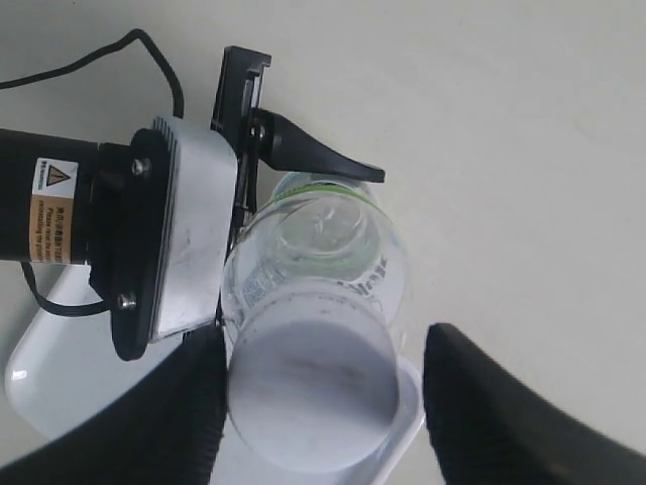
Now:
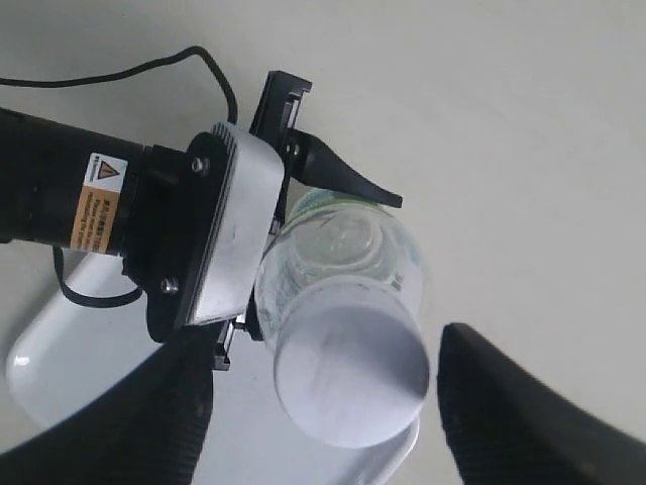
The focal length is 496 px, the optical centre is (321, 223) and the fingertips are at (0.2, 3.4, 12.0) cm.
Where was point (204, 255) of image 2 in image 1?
[159, 265]
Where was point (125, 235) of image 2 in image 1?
[89, 243]
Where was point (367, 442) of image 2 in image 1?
[338, 466]
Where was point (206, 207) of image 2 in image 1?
[155, 212]
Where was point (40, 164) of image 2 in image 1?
out of view
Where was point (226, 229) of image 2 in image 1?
[178, 235]
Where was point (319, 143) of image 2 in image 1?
[285, 123]
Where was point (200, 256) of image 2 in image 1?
[155, 266]
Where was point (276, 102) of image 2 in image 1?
[233, 81]
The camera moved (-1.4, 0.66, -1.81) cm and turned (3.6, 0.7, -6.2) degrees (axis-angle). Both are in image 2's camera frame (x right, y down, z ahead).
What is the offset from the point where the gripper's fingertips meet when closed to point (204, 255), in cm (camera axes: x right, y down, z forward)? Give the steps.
Same point in image 1: (159, 265)
Lens distortion: small
Corrected for the turn = (159, 265) rotated by (-3.6, -0.7, 6.2) degrees = (146, 278)
Parallax in x = 146 − 204 = -58 px
Pixels from centre = 146 − 321 = -175 px
Depth = (focal length × move right − pixels from centre × move ahead) / parallax = (496 × (-1.4) − (-175) × (-1.81)) / (-58) = (-694.4 − 316.75) / (-58) = -1011.15 / (-58) = 17.4 cm
Right of the camera = (x − centre x) × depth / focal length = (204 − 321) × 17.4 / 496 = -4.1 cm
Down from the camera = (y − centre y) × depth / focal length = (255 − 223) × 17.4 / 496 = 1.1 cm
From the fingertips = (right, down, depth) − fingertips = (-4.1, 1.1, 17.4) − (0.2, 3.4, 12.0) = (-4.3, -2.3, 5.4) cm
Between the fingers? no
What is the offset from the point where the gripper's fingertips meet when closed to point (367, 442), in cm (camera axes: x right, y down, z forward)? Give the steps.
Same point in image 1: (338, 466)
Lens distortion: small
Corrected for the turn = (338, 466) rotated by (-3.6, -0.7, 6.2) degrees = (303, 506)
Parallax in x = 303 − 367 = -64 px
Pixels from centre = 303 − 321 = -18 px
Depth = (focal length × move right − pixels from centre × move ahead) / parallax = (496 × (-1.4) − (-18) × (-1.81)) / (-64) = (-694.4 − 32.58) / (-64) = -726.98 / (-64) = 11.4 cm
Right of the camera = (x − centre x) × depth / focal length = (367 − 321) × 11.4 / 496 = 1.1 cm
Down from the camera = (y − centre y) × depth / focal length = (442 − 223) × 11.4 / 496 = 5.0 cm
From the fingertips = (right, down, depth) − fingertips = (1.1, 5.0, 11.4) − (0.2, 3.4, 12.0) = (0.9, 1.6, -0.6) cm
Between the fingers? maybe
